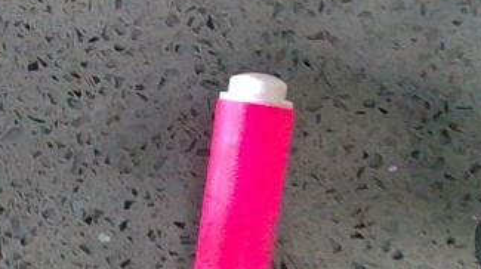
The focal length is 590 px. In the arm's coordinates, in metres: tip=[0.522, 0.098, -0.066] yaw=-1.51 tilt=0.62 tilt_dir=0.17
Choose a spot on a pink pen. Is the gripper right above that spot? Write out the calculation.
Pink pen: pixel (253, 113)
Going straight down, the gripper lands at: (225, 214)
Error right in the image: about 0.005 m
Error up in the image: about 0.020 m
Image right, in the arm's axes = (cos(yaw), sin(yaw)) = (cos(-1.51), sin(-1.51)) = (0.061, -0.998)
Image up, in the arm's axes = (-sin(yaw), cos(yaw)) = (0.998, 0.061)
Move = error right * image right + error up * image up = 0.005 * (0.061, -0.998) + 0.020 * (0.998, 0.061) = (0.020, -0.004) m
Goal = tip + move = (0.522, 0.098) + (0.020, -0.004) = (0.542, 0.094) m
Length of the move = sqrt(0.020^2 + (-0.004)^2) = 0.02040 m
Lined up (within 0.02 m)? 0.02040 >= 0.02, so no
